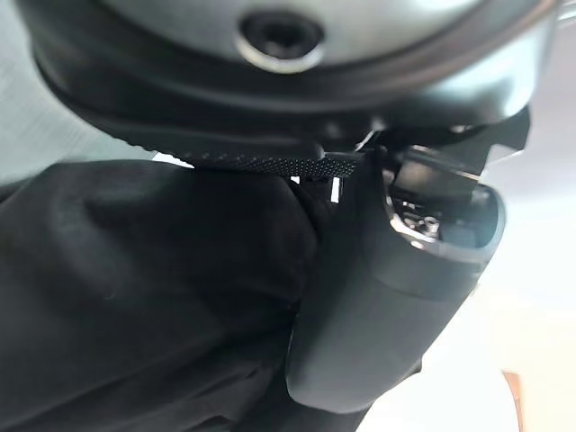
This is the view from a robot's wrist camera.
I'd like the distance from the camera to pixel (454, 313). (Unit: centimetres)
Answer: 6.6cm from the camera.
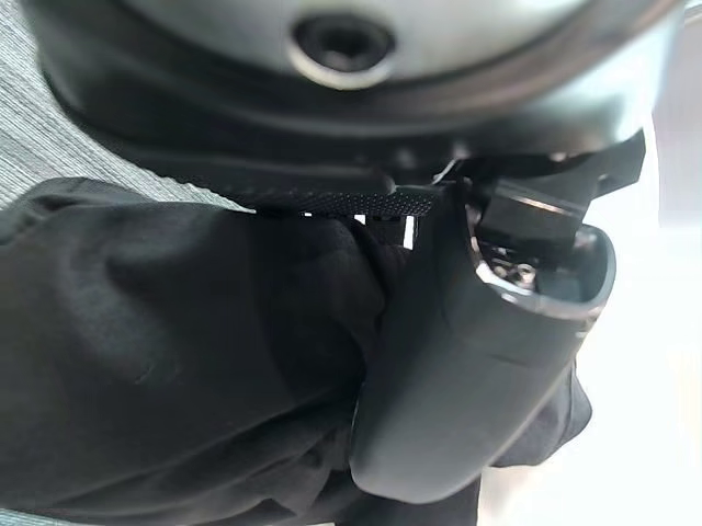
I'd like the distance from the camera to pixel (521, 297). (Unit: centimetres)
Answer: 5.5cm from the camera.
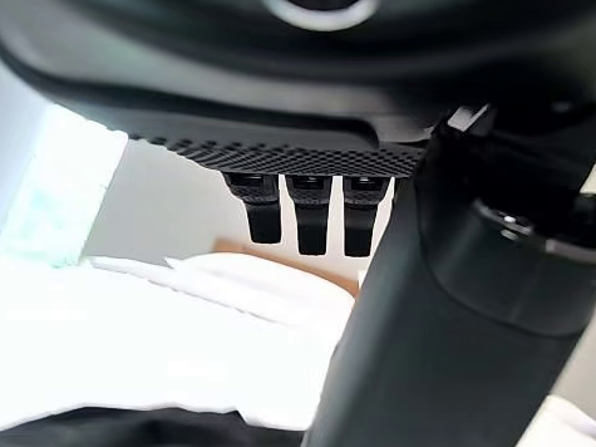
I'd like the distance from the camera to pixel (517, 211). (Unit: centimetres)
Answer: 5.6cm from the camera.
